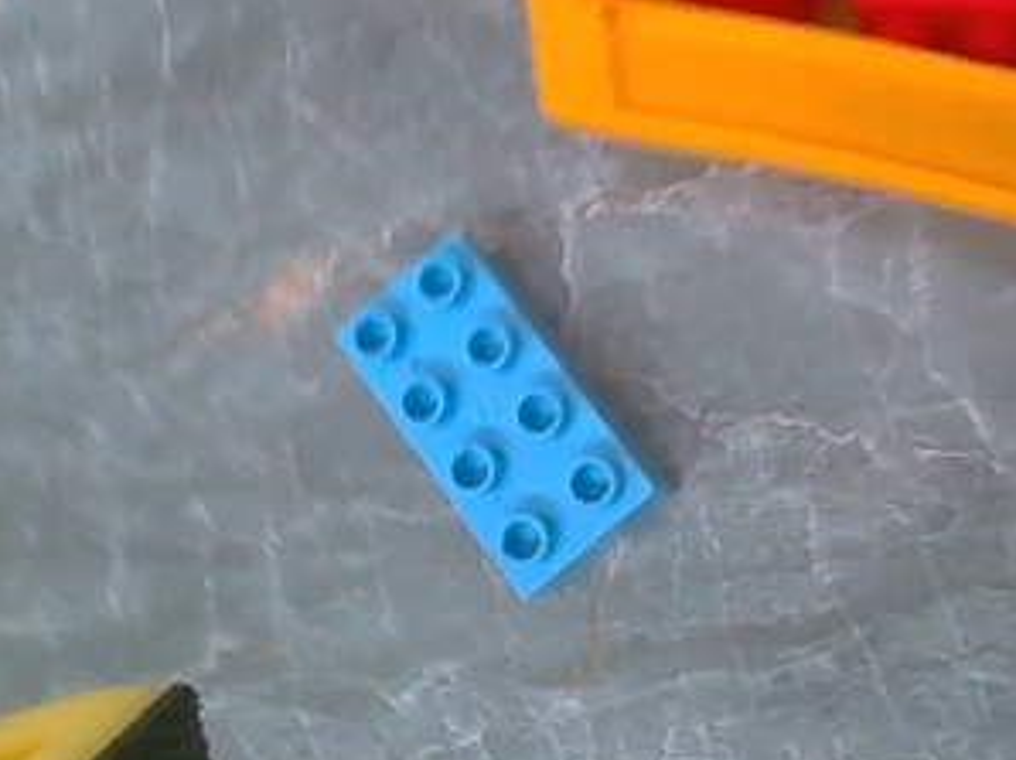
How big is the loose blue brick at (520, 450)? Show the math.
True size ≈ 6.3 cm
Endpoints: (393, 285), (593, 544)
Apparent size = √((593 - 393)² + (544 - 285)²) = 327 px
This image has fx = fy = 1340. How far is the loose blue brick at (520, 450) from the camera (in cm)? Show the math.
Depth = focal length · true size / apparent size = 1340 · 6.3 / 327 = 25.8 cm
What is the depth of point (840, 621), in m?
0.247
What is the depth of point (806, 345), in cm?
25.8
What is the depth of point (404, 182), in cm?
28.0
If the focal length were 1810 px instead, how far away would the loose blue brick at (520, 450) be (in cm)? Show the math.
Depth = focal length · true size / apparent size = 1810 · 6.3 / 327 = 34.9 cm
